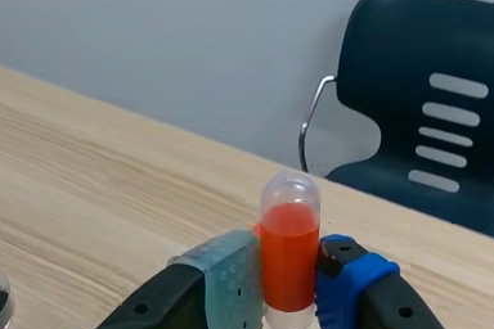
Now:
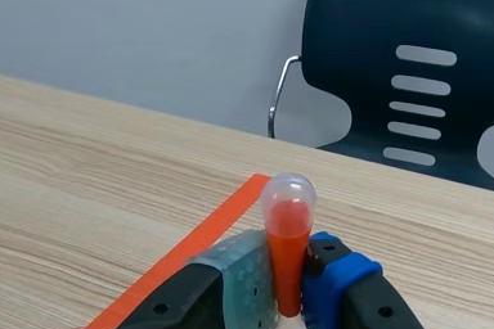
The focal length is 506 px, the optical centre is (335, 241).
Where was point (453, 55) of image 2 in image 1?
[485, 88]
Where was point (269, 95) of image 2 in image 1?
[302, 112]
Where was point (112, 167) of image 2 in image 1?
[149, 188]
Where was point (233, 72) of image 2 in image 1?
[270, 85]
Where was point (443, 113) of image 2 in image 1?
[470, 143]
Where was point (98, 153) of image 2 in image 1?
[137, 173]
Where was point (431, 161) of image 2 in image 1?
[455, 188]
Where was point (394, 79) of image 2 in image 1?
[425, 105]
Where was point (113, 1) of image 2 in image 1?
[163, 11]
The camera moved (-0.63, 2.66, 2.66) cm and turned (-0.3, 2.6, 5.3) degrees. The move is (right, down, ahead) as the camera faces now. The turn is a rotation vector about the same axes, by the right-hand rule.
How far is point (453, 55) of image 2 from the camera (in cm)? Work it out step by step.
Match in image 1: (485, 88)
Lens distortion: small
Corrected for the turn = (485, 88) rotated by (0.3, -2.6, -5.3) degrees = (446, 75)
Disparity in y = 75 - 55 = 20 px
Pixels from centre = 75 - 241 = -166 px
Depth = (focal length × move down - pixels from centre × move ahead) / disparity = (506 × 2.66 - (-166) × 2.66) / 20 = (1345.96 - (-441.56)) / 20 = 1787.52 / 20 = 89.4 cm
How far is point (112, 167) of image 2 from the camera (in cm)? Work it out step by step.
Match in image 1: (149, 188)
Lens distortion: small
Corrected for the turn = (149, 188) rotated by (0.3, -2.6, -5.3) degrees = (118, 203)
Disparity in y = 203 - 167 = 36 px
Pixels from centre = 203 - 241 = -38 px
Depth = (focal length × move down - pixels from centre × move ahead) / disparity = (506 × 2.66 - (-38) × 2.66) / 36 = (1345.96 - (-101.08)) / 36 = 1447.04 / 36 = 40.2 cm
